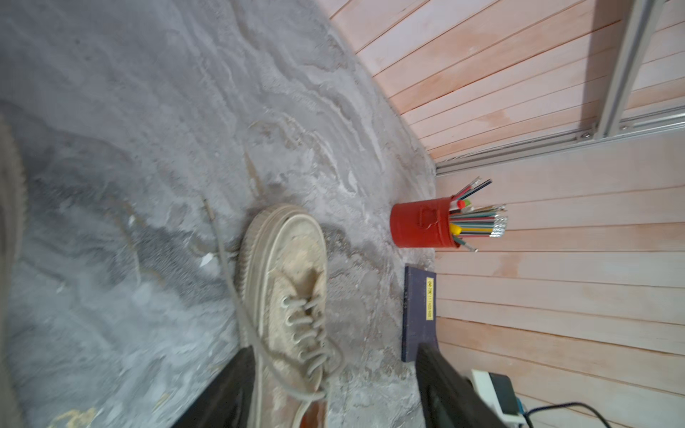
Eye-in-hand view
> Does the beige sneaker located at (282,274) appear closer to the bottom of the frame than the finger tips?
No.
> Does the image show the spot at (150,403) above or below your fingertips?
In the image, the spot at (150,403) is below the fingertips.
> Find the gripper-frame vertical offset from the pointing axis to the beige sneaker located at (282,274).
The gripper's vertical error to the beige sneaker located at (282,274), expressed in its own frame, is 5.5 centimeters down.
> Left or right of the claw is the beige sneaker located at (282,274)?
The side of the gripper that the beige sneaker located at (282,274) is on is the left.
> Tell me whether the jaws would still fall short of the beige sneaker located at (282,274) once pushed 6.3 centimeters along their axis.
Yes
